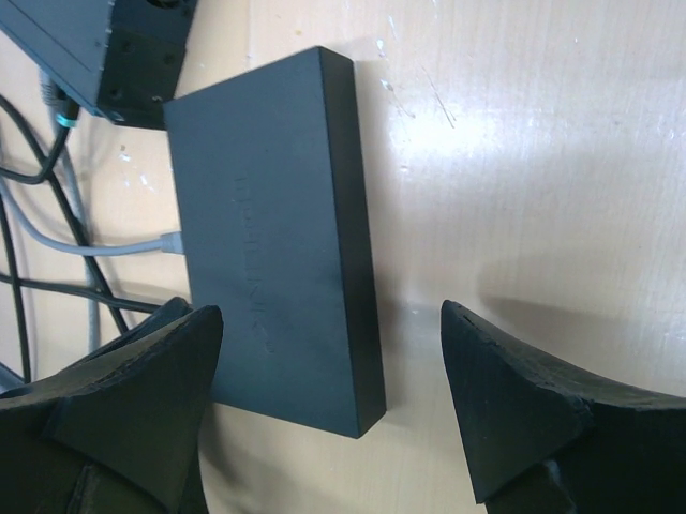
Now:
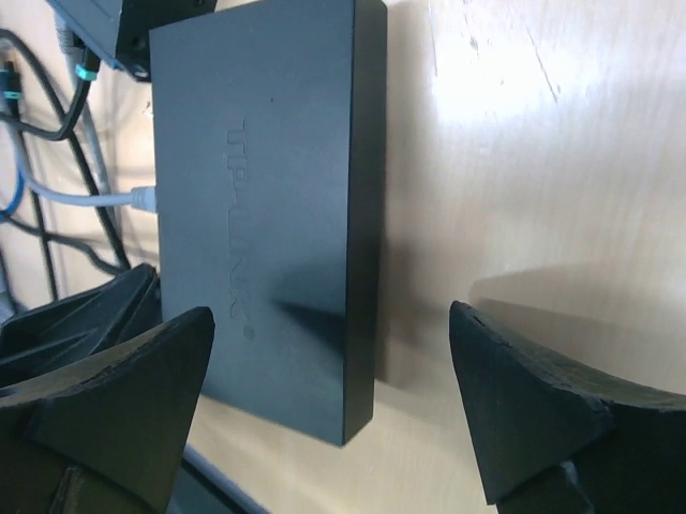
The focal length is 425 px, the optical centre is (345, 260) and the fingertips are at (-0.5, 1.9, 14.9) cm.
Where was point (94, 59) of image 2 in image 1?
[75, 108]
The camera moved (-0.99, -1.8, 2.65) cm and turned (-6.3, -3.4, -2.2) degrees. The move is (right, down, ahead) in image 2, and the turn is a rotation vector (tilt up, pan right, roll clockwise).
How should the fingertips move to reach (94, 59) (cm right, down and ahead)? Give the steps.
Same point in image 1: (75, 108)
Lens distortion: small
With the camera's turn undone = (75, 108) rotated by (6.3, 3.4, 2.2) degrees = (104, 49)
Shift in x = 104 - 94 = 10 px
Pixels from centre = 104 - 345 = -241 px
Depth = (focal length * move right - pixels from centre * move ahead) / shift = (425 * (-0.99) - (-241) * 2.65) / 10 = (-420.75 - (-638.65)) / 10 = 217.9 / 10 = 21.8 cm
Right of the camera: about -13.0 cm
Down from the camera: about -10.5 cm
From the fingertips = (right, down, depth) - fingertips = (-13.0, -10.5, 21.8) - (-0.5, 1.9, 14.9) = (-12.5, -12.4, 6.9) cm
Is that point where the fingertips would close? no
